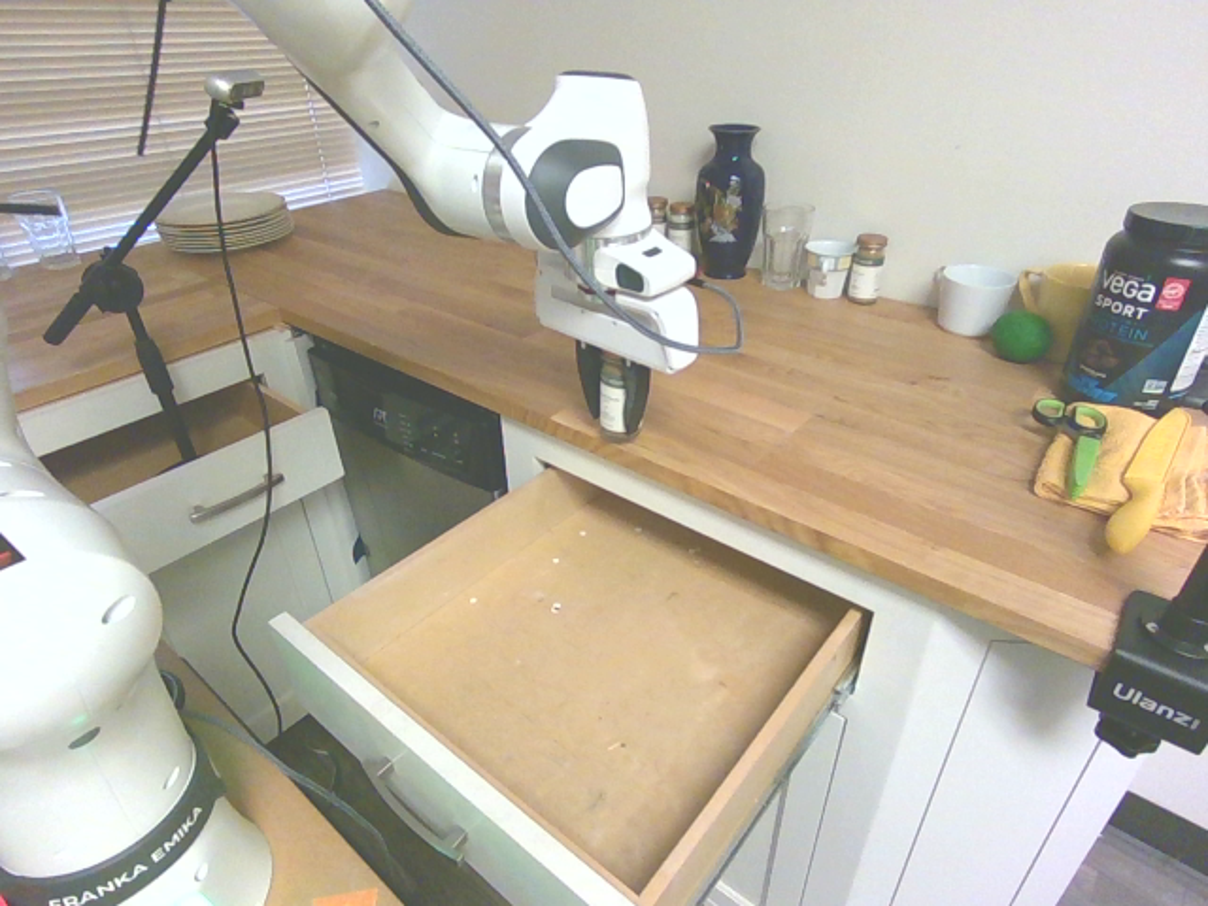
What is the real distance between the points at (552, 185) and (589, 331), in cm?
20.8
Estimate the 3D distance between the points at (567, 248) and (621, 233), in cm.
7.9
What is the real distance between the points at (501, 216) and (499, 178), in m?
0.028
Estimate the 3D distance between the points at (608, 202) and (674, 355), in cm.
15.1
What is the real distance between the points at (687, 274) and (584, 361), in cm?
16.6
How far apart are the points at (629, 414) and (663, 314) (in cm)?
14.4
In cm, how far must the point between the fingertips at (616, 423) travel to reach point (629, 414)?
4.5
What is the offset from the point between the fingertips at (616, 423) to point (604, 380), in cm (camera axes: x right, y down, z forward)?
-1.3, -4.7, -0.8
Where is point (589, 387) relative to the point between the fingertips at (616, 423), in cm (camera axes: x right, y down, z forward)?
-2.9, -3.8, -1.3
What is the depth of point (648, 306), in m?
0.661
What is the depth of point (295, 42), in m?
0.420
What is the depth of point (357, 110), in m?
0.537
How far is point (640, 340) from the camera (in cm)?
69.9
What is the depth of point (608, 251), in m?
0.661
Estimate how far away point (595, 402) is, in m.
0.807
